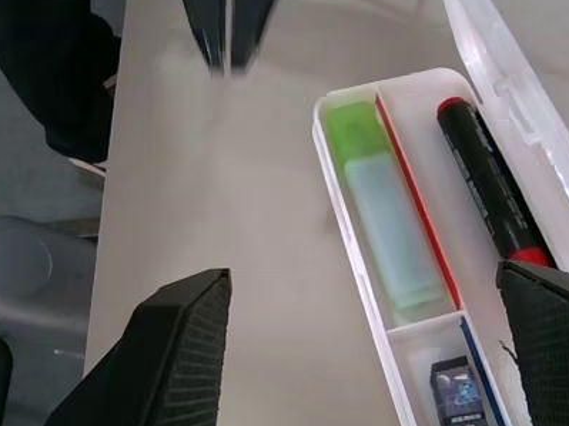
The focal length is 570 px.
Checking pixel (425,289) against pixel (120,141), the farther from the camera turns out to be pixel (120,141).
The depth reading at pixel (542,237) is 10 inches.
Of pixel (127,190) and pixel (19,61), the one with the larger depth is pixel (19,61).
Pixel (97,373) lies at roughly 3 inches from the camera.
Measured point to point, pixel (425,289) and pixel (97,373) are 9 inches apart.
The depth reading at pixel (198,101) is 14 inches.
